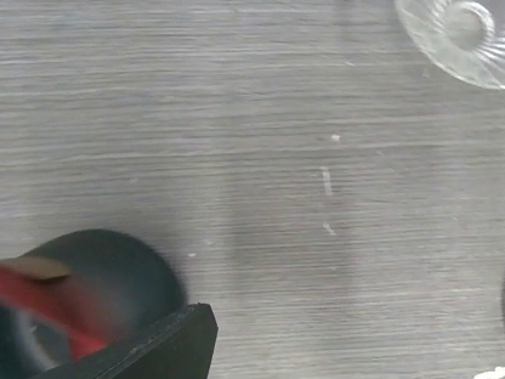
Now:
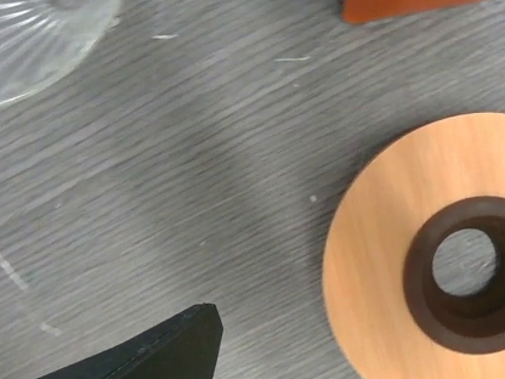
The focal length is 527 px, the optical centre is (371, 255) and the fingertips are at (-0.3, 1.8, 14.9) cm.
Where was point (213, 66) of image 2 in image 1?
out of view
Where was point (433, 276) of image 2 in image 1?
out of view
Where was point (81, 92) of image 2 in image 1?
[431, 95]
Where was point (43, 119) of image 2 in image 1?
[400, 99]
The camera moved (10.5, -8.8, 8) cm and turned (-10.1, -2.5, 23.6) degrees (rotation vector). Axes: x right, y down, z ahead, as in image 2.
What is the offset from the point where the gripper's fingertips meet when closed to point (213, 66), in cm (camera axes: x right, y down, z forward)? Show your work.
Same point in image 1: out of view, so can't triangulate
Depth by eye ≈ 19.7 cm
Right of the camera = (x - centre x) * depth / focal length = (213 - 371) * 19.7 / 527 = -5.9 cm
Down from the camera = (y - centre y) * depth / focal length = (66 - 255) * 19.7 / 527 = -7.1 cm
From the fingertips = (right, down, depth) - fingertips = (-5.9, -7.1, 19.7) - (-0.3, 1.8, 14.9) = (-5.6, -8.9, 4.8) cm
If I closed now, would that point be between the fingertips? no
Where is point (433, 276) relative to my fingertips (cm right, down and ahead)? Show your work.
Same point in image 1: out of view, so can't triangulate
Depth by eye ≈ 22.2 cm
Right of the camera = (x - centre x) * depth / focal length = (433 - 371) * 22.2 / 527 = 2.6 cm
Down from the camera = (y - centre y) * depth / focal length = (276 - 255) * 22.2 / 527 = 0.9 cm
From the fingertips = (right, down, depth) - fingertips = (2.6, 0.9, 22.2) - (-0.3, 1.8, 14.9) = (2.9, -0.9, 7.3) cm
If I closed now, would that point be between the fingertips? no
